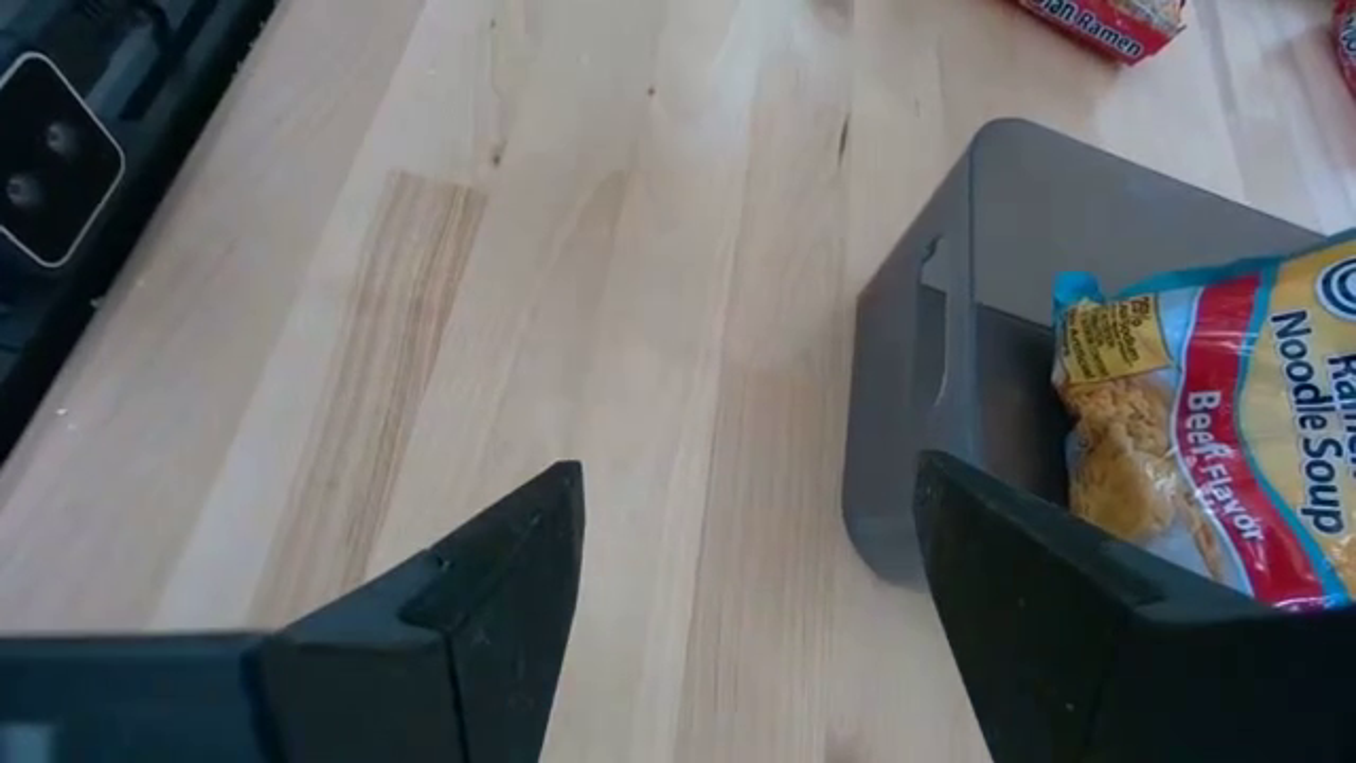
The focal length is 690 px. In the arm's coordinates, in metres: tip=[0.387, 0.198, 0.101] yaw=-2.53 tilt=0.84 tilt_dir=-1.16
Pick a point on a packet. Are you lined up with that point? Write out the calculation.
Packet: pixel (1208, 359)
Spot straight below the gripper: (634, 604)
Error right in the picture ≈ 0.172 m
Error up in the picture ≈ 0.071 m
Picture right, in the arm's axes = (cos(yaw), sin(yaw)) = (cos(-2.53), sin(-2.53)) = (-0.819, -0.574)
Picture up, in the arm's axes = (-sin(yaw), cos(yaw)) = (0.574, -0.819)
Move = error right · picture right + error up · picture up = 0.172 · (-0.819, -0.574) + 0.071 · (0.574, -0.819) = (-0.100, -0.157) m
Target = tip + move = (0.387, 0.198) + (-0.100, -0.157) = (0.287, 0.041) m
Length of the move = √((-0.100)² + (-0.157)²) = 0.186 m
Lined up (within 0.02 m)? 0.186 ≥ 0.02, so no
